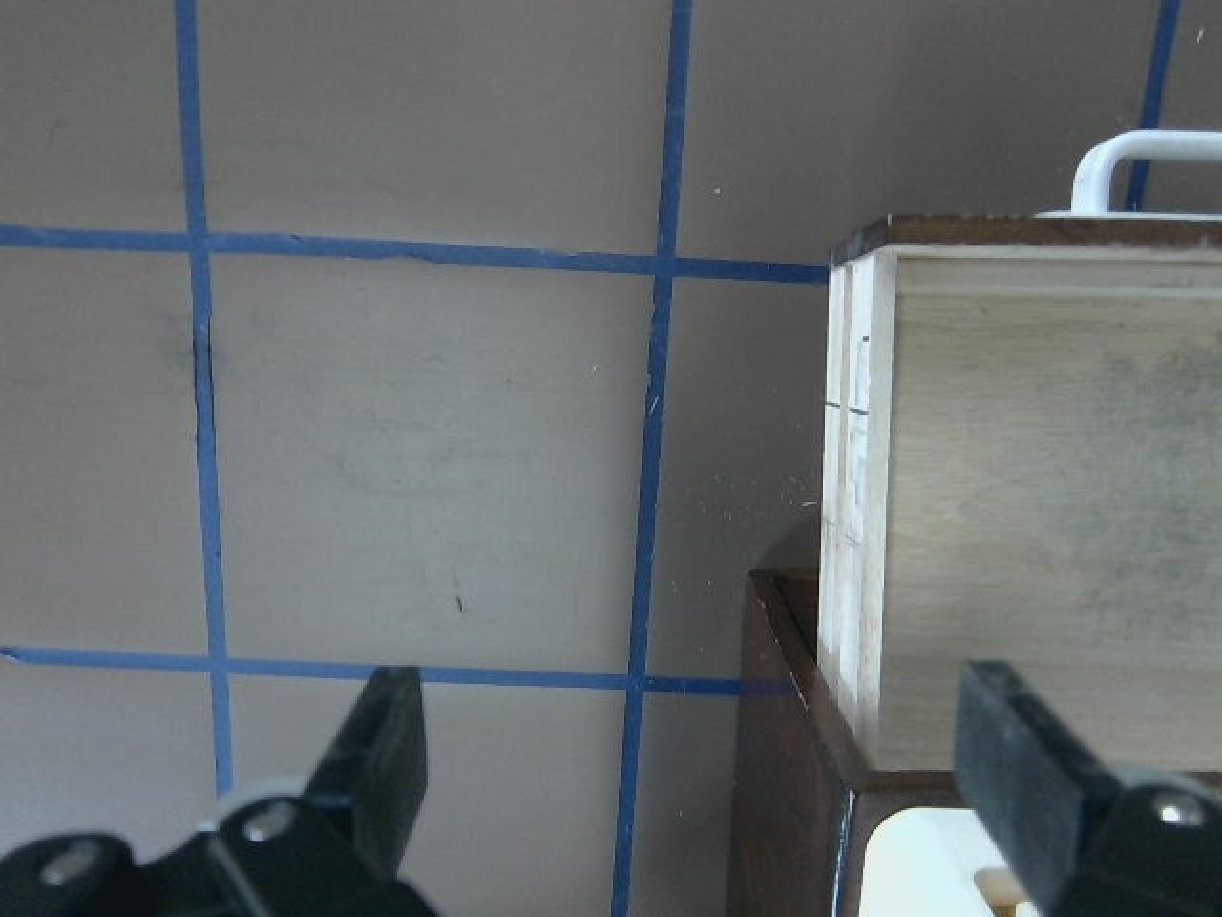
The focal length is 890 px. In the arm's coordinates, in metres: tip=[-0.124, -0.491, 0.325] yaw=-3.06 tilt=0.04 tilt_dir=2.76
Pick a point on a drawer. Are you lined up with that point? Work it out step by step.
Drawer: at (1030, 497)
Going straight down, the gripper lands at: (640, 394)
Error right in the image ≈ 0.156 m
Error up in the image ≈ -0.028 m
Image right, in the arm's axes = (cos(yaw), sin(yaw)) = (cos(-3.06), sin(-3.06)) = (-0.997, -0.082)
Image up, in the arm's axes = (-sin(yaw), cos(yaw)) = (0.082, -0.997)
Move = error right * image right + error up * image up = 0.156 * (-0.997, -0.082) + (-0.028) * (0.082, -0.997) = (-0.158, 0.015) m
New position = tip + move = (-0.124, -0.491) + (-0.158, 0.015) = (-0.282, -0.476) m
Length of the move = sqrt((-0.158)^2 + 0.015^2) = 0.159 m
Lined up (within 0.02 m)? 0.159 >= 0.02, so no
